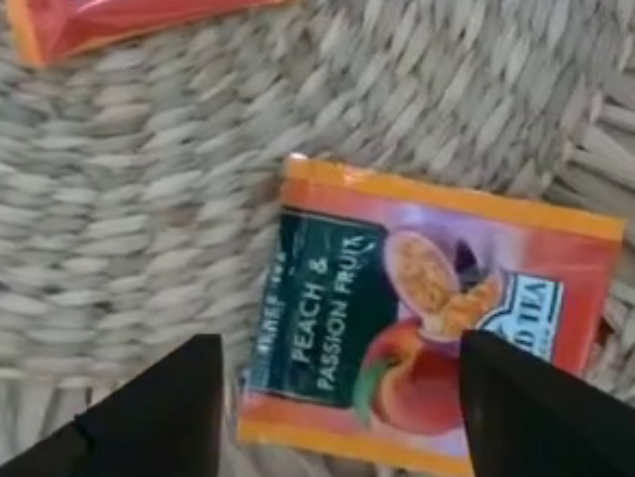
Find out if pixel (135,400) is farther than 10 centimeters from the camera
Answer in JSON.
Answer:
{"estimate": false}
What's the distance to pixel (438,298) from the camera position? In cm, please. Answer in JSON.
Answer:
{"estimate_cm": 15.9}
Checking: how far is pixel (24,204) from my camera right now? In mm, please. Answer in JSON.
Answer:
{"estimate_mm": 163}
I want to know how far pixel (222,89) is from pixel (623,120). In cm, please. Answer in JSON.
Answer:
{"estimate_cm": 9.1}
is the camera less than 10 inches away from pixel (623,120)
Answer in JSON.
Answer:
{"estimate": true}
